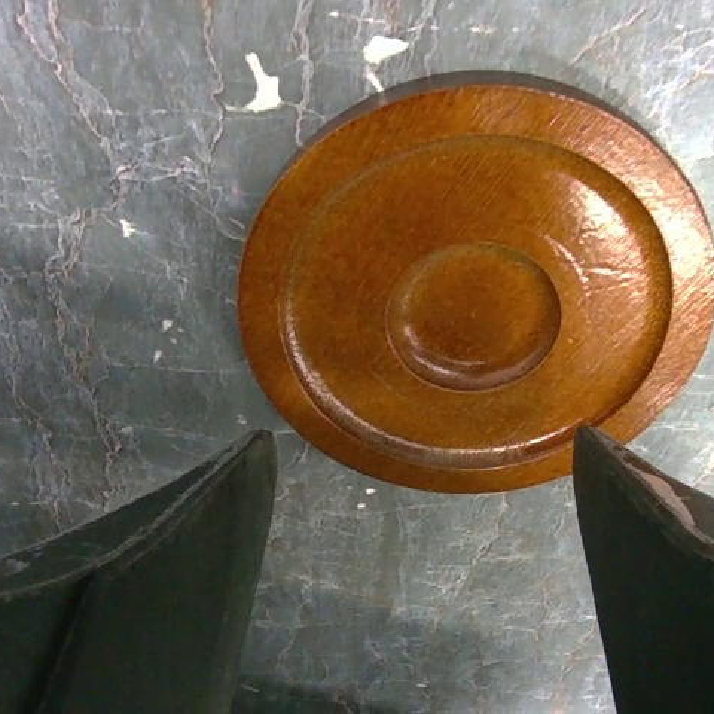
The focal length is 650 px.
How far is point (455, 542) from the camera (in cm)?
21.3
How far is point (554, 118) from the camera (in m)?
0.120
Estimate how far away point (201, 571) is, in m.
0.098
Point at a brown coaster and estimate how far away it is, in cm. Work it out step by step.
Pixel: (478, 271)
Opposite edges: (316, 447), (635, 128)
Size in the image = √((635 − 316)² + (447 − 128)²) = 451 px
Actual size ≈ 10.6 cm
Depth = focal length × actual size ÷ size in the image = 650 × 10.6 ÷ 451 = 15.3 cm
